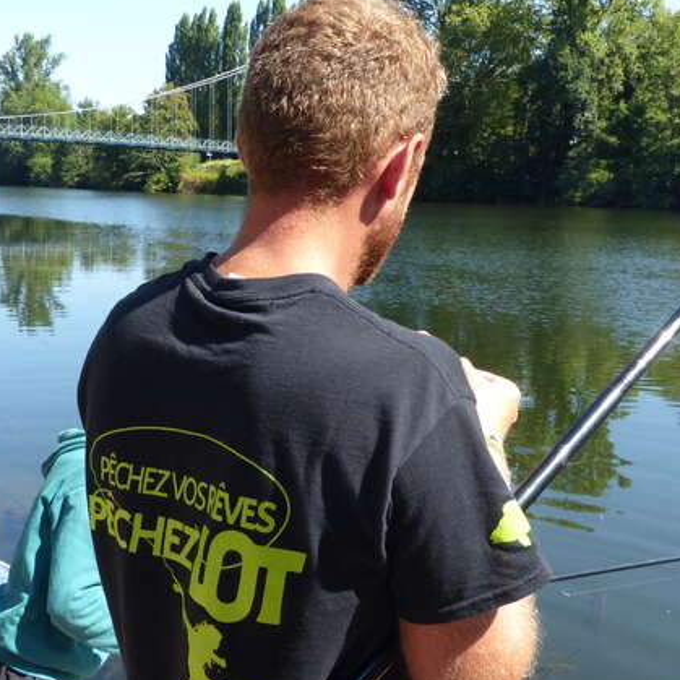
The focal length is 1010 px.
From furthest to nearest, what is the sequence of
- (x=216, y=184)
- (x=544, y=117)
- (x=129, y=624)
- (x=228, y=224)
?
(x=216, y=184)
(x=544, y=117)
(x=228, y=224)
(x=129, y=624)

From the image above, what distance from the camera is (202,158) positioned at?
7847 centimetres

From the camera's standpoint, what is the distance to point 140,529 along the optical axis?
1.35 metres

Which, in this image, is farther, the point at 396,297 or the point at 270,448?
the point at 396,297

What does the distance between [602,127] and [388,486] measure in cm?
5248

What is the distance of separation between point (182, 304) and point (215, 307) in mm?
90

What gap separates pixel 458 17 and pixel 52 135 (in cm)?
3209

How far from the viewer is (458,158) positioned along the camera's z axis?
56696 mm

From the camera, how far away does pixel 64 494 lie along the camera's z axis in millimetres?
2317

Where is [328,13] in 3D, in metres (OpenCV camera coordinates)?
(-0.01, -0.41, 1.27)

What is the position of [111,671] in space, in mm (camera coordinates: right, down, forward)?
(-1218, 1764, 5327)

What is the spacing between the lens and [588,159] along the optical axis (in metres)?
50.8

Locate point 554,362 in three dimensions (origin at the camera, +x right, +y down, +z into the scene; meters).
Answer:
(2.91, 0.31, 14.03)

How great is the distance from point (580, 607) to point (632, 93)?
164ft

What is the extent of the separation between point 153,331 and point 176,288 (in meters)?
0.07

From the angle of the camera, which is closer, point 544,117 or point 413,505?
point 413,505

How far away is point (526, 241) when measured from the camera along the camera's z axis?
31864mm

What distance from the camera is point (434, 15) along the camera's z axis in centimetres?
5715

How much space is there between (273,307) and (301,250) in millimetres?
114

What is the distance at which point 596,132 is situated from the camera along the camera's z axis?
5063 centimetres

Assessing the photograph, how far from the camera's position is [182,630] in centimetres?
132

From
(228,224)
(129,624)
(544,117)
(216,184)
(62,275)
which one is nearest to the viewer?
(129,624)
